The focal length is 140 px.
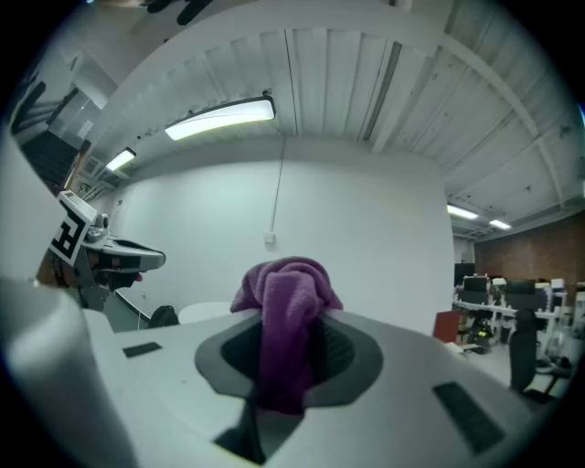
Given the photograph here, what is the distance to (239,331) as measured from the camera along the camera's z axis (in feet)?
0.206

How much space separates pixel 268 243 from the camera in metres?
1.196

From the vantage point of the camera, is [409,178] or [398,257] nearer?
[398,257]

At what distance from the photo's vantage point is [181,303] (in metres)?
1.156

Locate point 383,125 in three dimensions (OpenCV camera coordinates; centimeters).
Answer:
(82.2, -102.2, 92.3)

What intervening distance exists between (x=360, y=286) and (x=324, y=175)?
1077mm

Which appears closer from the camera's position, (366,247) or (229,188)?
(366,247)

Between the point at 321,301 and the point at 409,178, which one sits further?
the point at 409,178

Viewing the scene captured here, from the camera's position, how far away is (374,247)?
109.7 centimetres

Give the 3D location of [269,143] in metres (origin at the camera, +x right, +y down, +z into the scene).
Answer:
(-0.288, -1.089, 1.418)

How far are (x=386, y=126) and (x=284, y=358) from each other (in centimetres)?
163.2

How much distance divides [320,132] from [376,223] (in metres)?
1.178

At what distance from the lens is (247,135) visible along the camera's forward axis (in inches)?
56.71

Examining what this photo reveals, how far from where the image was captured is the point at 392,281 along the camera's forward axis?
1.019 metres

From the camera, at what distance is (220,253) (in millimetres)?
1223

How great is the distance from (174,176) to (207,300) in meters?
1.774

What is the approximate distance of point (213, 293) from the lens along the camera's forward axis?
115.1 centimetres

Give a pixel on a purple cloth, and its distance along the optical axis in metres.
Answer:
(285,315), 0.080 metres
